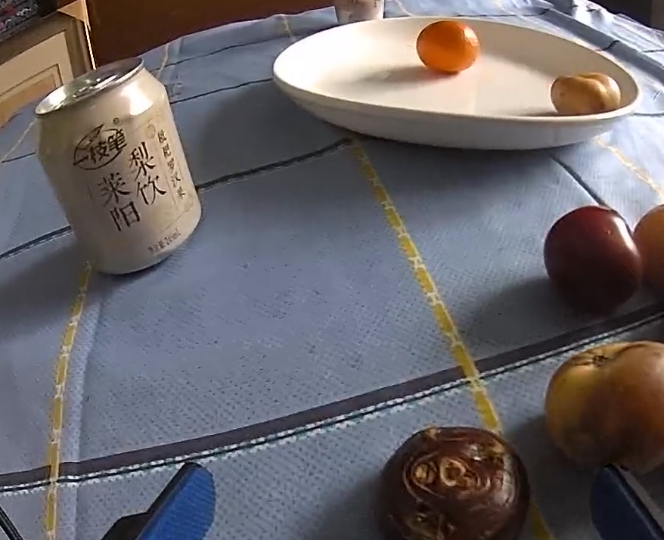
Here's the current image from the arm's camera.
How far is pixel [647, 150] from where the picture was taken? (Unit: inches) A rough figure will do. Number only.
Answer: 10
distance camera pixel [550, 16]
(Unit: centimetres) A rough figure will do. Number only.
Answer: 54
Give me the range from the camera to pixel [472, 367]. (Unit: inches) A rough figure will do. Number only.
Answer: 6
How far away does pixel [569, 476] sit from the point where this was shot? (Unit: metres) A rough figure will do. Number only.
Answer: 0.12
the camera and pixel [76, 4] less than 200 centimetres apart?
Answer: yes
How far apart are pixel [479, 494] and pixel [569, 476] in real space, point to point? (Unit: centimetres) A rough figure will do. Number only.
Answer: 4
